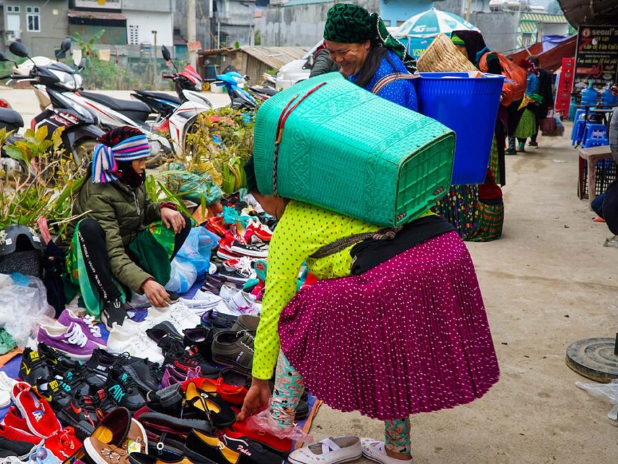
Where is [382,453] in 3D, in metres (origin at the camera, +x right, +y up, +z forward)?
(0.29, -0.88, 2.63)

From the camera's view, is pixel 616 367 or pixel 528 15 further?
pixel 528 15

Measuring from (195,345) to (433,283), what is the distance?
1746 mm

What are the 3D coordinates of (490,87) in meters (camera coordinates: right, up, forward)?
(0.96, 0.77, 3.53)

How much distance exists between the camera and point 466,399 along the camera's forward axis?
6.90ft

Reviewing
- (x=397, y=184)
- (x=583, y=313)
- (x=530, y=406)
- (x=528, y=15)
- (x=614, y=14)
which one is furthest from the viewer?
(x=528, y=15)

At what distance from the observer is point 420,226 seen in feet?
7.12

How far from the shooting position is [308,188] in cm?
210

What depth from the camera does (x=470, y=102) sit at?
3445 mm

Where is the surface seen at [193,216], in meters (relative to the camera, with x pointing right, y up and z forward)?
(-0.99, 0.13, 5.66)

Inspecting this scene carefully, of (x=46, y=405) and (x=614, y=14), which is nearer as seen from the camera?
(x=46, y=405)

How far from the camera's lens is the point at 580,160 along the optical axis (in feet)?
26.8

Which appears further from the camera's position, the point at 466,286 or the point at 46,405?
the point at 46,405

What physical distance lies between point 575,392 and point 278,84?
31.9ft

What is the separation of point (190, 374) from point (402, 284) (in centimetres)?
148

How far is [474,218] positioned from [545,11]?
152ft

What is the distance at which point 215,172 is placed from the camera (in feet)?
20.4

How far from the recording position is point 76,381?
123 inches

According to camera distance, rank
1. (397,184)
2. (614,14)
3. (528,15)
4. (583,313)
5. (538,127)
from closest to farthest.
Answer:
(397,184)
(583,313)
(614,14)
(538,127)
(528,15)

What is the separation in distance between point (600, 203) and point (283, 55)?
1034 inches

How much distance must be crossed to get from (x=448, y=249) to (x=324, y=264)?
406 mm

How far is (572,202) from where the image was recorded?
26.9 ft

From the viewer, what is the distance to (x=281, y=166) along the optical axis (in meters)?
2.13
